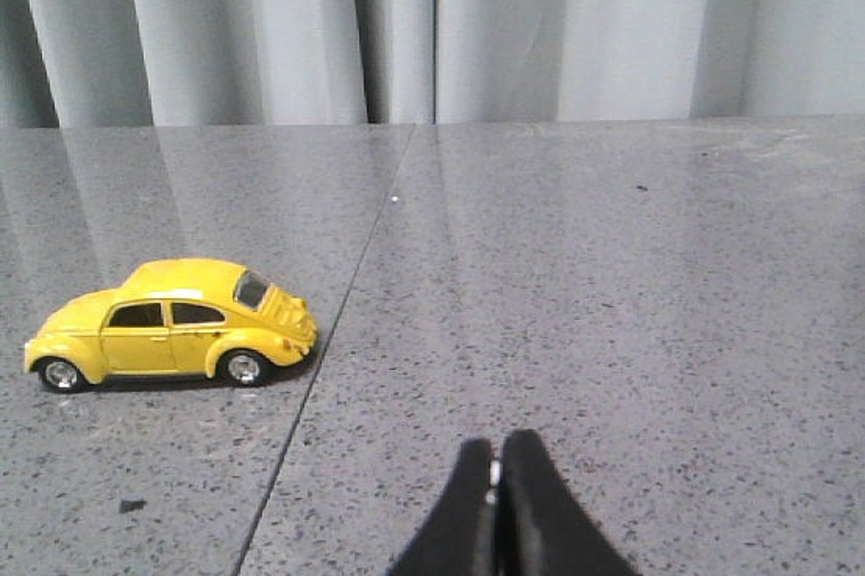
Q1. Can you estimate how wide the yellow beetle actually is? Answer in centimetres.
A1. Around 4.7 centimeters.

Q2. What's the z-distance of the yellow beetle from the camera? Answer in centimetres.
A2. Around 28.9 centimeters.

